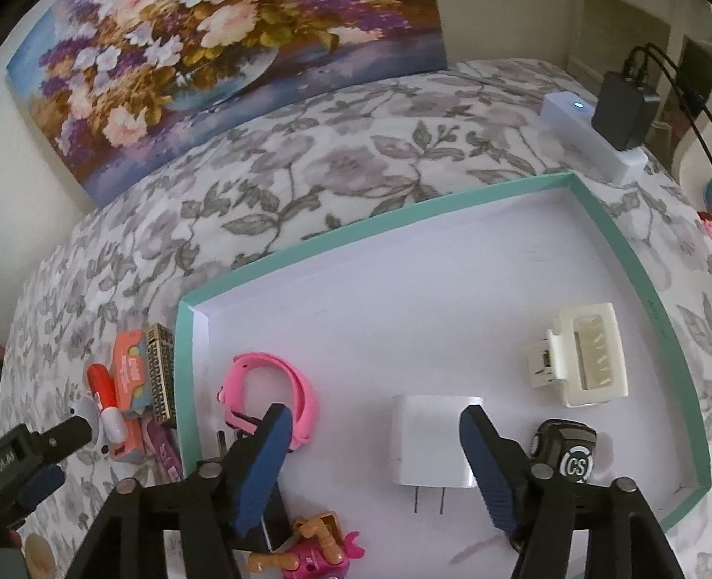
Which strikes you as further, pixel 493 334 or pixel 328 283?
pixel 328 283

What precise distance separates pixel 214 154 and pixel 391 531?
415mm

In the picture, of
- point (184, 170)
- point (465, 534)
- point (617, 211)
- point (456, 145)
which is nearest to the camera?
point (465, 534)

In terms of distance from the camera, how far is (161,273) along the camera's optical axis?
0.261 meters

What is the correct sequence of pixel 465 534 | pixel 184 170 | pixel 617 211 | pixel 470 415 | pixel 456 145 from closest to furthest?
1. pixel 470 415
2. pixel 465 534
3. pixel 617 211
4. pixel 456 145
5. pixel 184 170

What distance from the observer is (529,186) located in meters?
0.178

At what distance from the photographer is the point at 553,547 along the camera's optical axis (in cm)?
3.7

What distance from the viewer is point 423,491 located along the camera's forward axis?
0.132 metres

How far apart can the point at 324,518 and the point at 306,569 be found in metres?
0.032

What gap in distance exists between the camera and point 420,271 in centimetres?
19.0

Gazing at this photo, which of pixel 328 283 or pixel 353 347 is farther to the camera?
pixel 328 283

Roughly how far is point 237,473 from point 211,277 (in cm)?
19.8

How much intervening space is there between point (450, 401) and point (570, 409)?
76 millimetres

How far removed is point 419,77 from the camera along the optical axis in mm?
325

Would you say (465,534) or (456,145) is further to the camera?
(456,145)

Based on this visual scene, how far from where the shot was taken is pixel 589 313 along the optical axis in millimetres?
126

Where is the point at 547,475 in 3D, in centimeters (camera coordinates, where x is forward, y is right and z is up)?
(6.0, 5.1, -4.8)

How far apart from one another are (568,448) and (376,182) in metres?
0.223

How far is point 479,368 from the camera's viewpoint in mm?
155

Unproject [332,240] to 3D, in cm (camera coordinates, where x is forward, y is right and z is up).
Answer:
(19.1, -1.4, 3.1)

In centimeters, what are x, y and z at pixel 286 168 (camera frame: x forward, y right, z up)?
(28.0, -6.7, 11.7)

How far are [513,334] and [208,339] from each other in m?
0.202

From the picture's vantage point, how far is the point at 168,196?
0.326m
